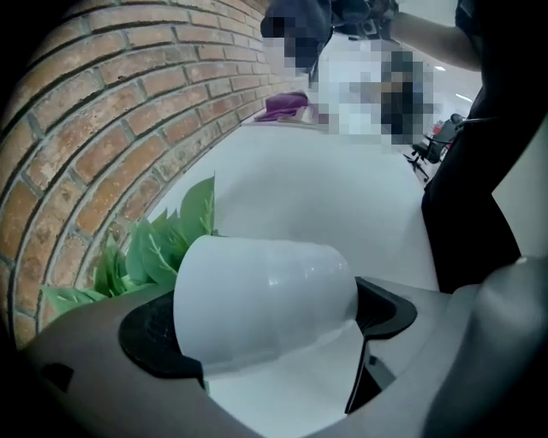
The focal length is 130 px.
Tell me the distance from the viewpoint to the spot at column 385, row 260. approx. 16.1 cm
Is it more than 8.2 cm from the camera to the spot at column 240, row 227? yes
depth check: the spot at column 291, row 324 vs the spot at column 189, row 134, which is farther the spot at column 189, row 134
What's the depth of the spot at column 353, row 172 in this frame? approx. 26.8 cm
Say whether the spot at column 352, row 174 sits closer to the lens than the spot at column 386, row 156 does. yes
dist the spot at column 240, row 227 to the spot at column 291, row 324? approx. 16.2 cm
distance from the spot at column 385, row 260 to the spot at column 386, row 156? approx. 33.8 cm
